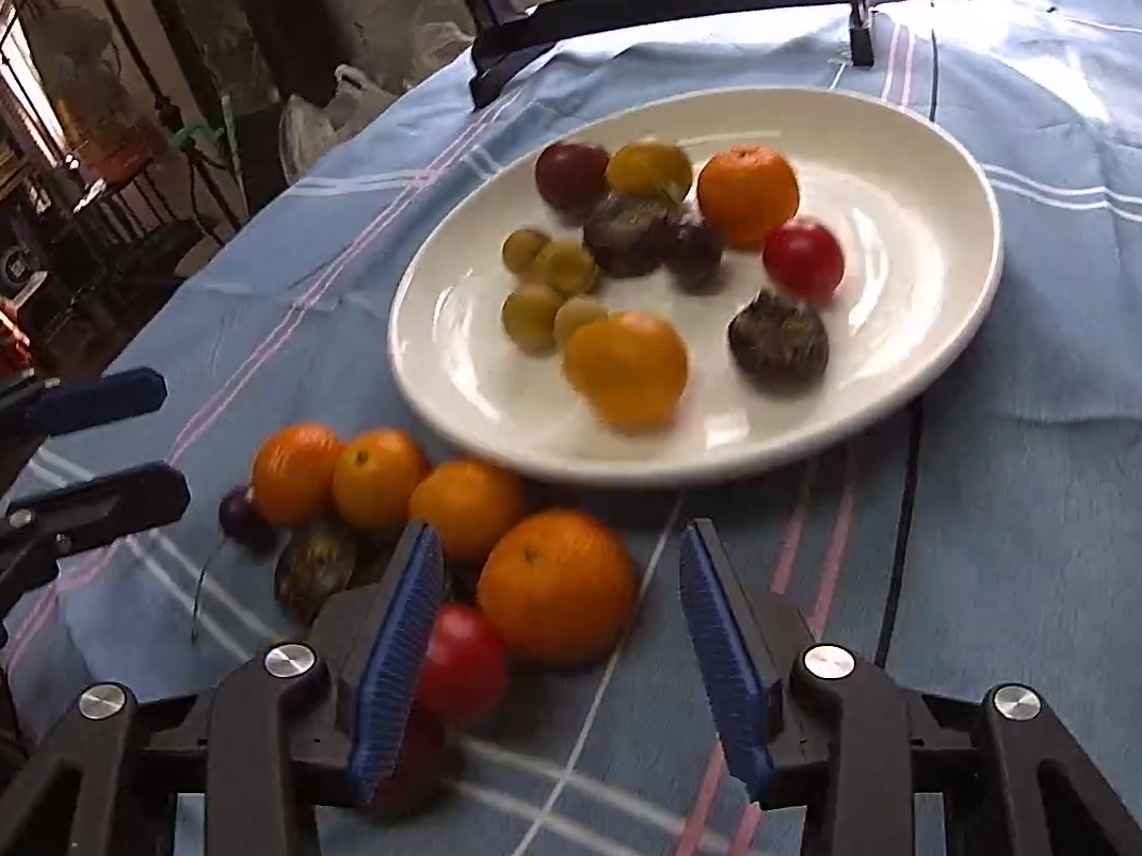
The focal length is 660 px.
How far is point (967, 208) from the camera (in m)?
0.22
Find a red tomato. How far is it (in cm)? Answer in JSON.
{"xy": [461, 687], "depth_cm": 14.6}
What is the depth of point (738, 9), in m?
0.48
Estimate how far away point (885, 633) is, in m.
0.15
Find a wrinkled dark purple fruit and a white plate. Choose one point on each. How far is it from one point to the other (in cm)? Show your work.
Wrinkled dark purple fruit: at (692, 243), depth ≈ 25.8 cm
White plate: at (911, 205), depth ≈ 24.8 cm
Offset in the image plane ≈ 9.9 cm
Depth offset = 25.8 − 24.8 = 1.0 cm
Straight-line distance = √(offset in the image plane² + depth offset²) = √(9.9² + 1.0²) = 10.0 cm
